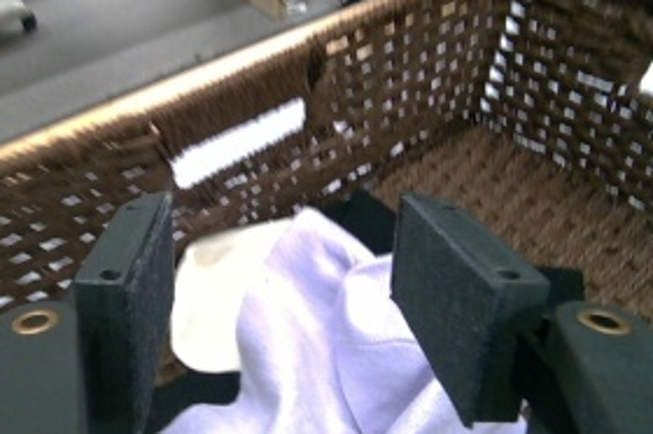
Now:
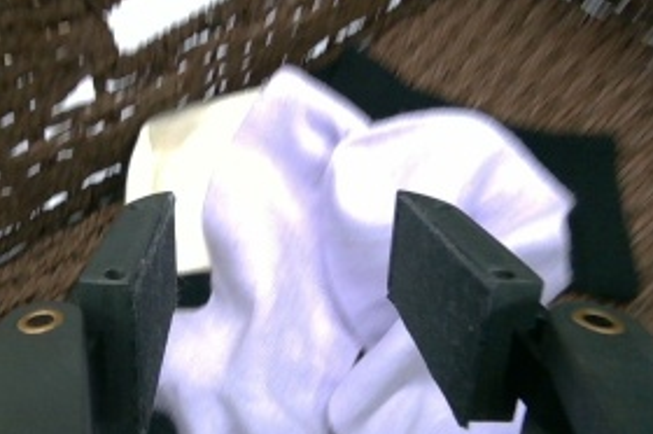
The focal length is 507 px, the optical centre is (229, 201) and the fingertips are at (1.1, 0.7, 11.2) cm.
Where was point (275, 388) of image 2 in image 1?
out of view
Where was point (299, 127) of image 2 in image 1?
[318, 254]
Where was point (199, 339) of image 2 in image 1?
[231, 429]
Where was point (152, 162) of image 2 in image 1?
[196, 275]
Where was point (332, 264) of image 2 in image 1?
[343, 371]
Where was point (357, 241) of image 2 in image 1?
[364, 350]
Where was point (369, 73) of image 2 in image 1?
[376, 210]
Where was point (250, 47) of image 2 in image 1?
[279, 186]
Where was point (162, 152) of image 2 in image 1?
[203, 267]
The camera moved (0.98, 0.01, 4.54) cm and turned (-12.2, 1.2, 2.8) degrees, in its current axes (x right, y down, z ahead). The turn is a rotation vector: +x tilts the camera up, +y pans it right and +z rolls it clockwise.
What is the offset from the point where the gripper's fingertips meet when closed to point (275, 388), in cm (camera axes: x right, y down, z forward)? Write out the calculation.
Match in image 1: out of view, so can't triangulate
Depth ~ 14.7 cm
Right of the camera = (x - centre x) * depth / focal length = (275 - 229) * 14.7 / 507 = 1.3 cm
Down from the camera = (y - centre y) * depth / focal length = (388 - 201) * 14.7 / 507 = 5.4 cm
From the fingertips = (right, down, depth) - fingertips = (1.3, 5.4, 14.7) - (1.1, 0.7, 11.2) = (0.2, 4.7, 3.5) cm
Between the fingers? no
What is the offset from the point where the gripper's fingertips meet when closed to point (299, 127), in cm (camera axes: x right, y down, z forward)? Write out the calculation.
Match in image 1: (318, 254)
Lens distortion: small
Without the rotation = (318, 254) rotated by (12.2, -1.2, -2.8) degrees = (307, 142)
Disparity in y = 142 - 127 = 15 px
Pixels from centre = 142 - 201 = -59 px
Depth = (focal length * move down - pixels from centre * move ahead) / disparity = (507 * 0.01 - (-59) * 4.54) / 15 = (5.07 - (-267.86)) / 15 = 272.93 / 15 = 18.2 cm
Right of the camera = (x - centre x) * depth / focal length = (299 - 229) * 18.2 / 507 = 2.5 cm
Down from the camera = (y - centre y) * depth / focal length = (127 - 201) * 18.2 / 507 = -2.7 cm
From the fingertips = (right, down, depth) - fingertips = (2.5, -2.7, 18.2) - (1.1, 0.7, 11.2) = (1.4, -3.4, 7.0) cm
Between the fingers? no
